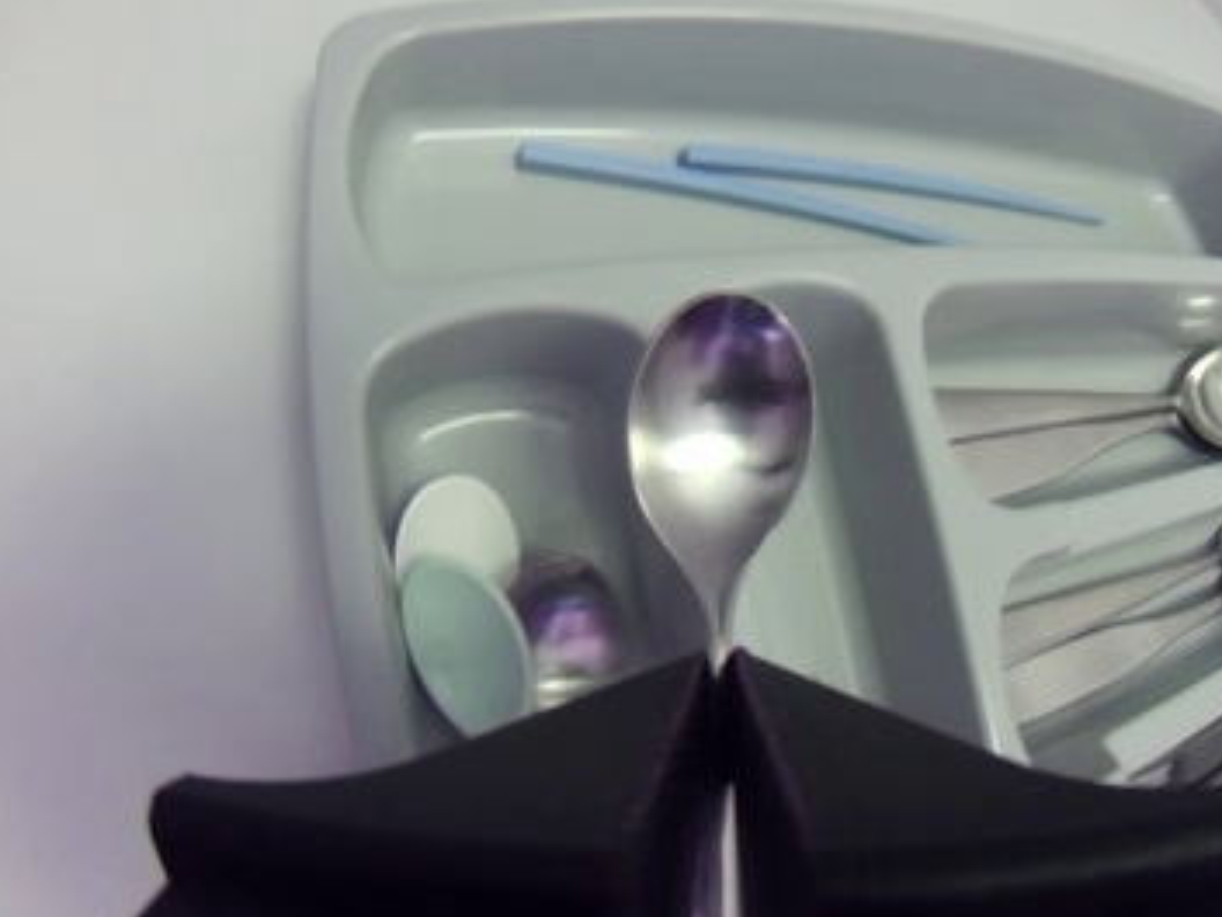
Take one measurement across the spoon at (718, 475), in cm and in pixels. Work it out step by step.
Real span ≈ 2.4 cm
Opposite edges: (628, 453), (793, 494)
Span in the image = √((793 − 628)² + (494 − 453)²) = 170 px
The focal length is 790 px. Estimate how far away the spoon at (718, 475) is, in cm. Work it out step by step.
Distance from the camera = focal length × real span / span in the image = 790 × 2.4 / 170 = 11.2 cm
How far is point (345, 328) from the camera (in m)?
0.137
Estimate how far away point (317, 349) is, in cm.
13.5
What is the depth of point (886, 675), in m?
0.168
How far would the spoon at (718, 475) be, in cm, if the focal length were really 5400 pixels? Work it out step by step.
Distance from the camera = focal length × real span / span in the image = 5400 × 2.4 / 170 = 76.2 cm
